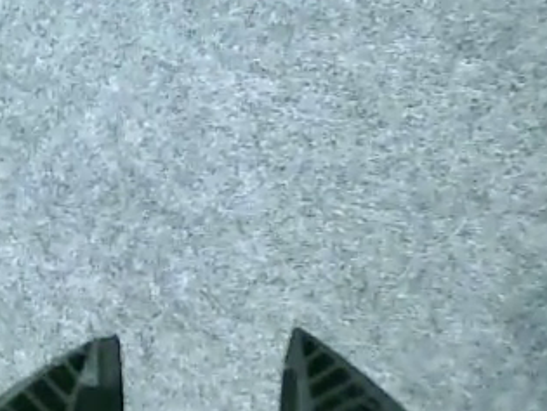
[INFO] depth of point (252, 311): 26.7 cm
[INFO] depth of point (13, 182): 31.6 cm
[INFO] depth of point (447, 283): 24.7 cm
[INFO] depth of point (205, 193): 28.4 cm
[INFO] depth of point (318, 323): 25.8 cm
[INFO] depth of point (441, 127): 26.0 cm
